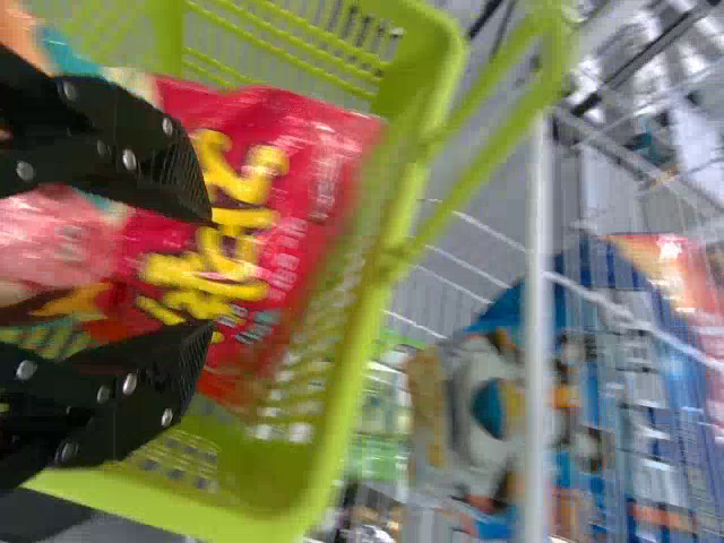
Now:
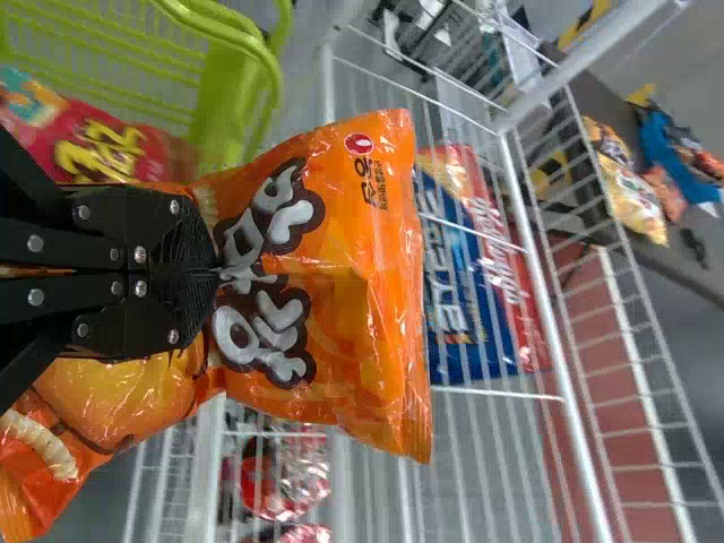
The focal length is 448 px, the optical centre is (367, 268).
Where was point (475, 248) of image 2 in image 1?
[705, 385]
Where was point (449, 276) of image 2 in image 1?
[668, 421]
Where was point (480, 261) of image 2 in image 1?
[713, 408]
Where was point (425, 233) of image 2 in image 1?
[630, 350]
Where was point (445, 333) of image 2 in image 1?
[654, 506]
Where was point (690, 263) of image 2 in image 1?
out of view
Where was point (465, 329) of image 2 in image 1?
[688, 510]
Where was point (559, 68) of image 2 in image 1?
out of view
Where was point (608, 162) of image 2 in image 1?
out of view
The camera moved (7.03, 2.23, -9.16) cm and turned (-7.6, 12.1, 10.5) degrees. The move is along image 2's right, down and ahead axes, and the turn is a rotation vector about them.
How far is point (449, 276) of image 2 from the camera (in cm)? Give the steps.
Same point in image 1: (668, 421)
Lens distortion: small
Without the rotation = (668, 421) rotated by (7.6, -12.1, -10.5) degrees = (555, 303)
Disparity in x = 555 − 449 = 106 px
Pixels from centre = 555 − 367 = 188 px
Depth = (focal length × move right − pixels from centre × move ahead) ÷ disparity = (448 × 7.03 − 188 × (-9.16)) ÷ 106 = (3149.44 − (-1722.08)) ÷ 106 = 4871.52 ÷ 106 = 46.0 cm
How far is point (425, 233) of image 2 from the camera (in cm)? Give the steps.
Same point in image 1: (630, 350)
Lens distortion: small
Without the rotation = (630, 350) rotated by (7.6, -12.1, -10.5) degrees = (518, 249)
Disparity in x = 518 − 425 = 93 px
Pixels from centre = 518 − 367 = 151 px
Depth = (focal length × move right − pixels from centre × move ahead) ÷ disparity = (448 × 7.03 − 151 × (-9.16)) ÷ 93 = (3149.44 − (-1383.16)) ÷ 93 = 4532.6 ÷ 93 = 48.7 cm
